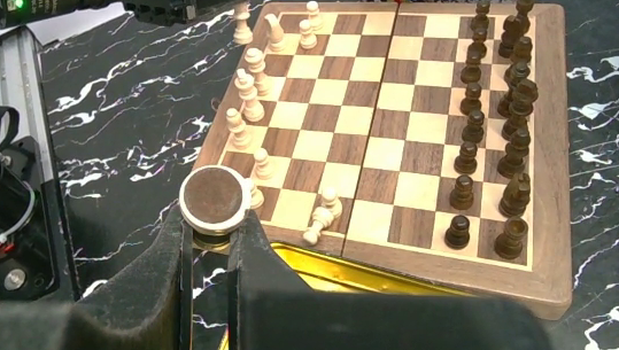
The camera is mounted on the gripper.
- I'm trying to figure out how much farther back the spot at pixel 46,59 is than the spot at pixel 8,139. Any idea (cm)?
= 9.7
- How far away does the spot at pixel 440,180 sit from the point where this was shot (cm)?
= 38.8
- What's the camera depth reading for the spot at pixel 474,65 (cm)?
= 43.2
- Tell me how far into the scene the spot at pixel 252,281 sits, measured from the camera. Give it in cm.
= 8.6
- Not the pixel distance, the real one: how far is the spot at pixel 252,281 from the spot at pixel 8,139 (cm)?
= 52.2
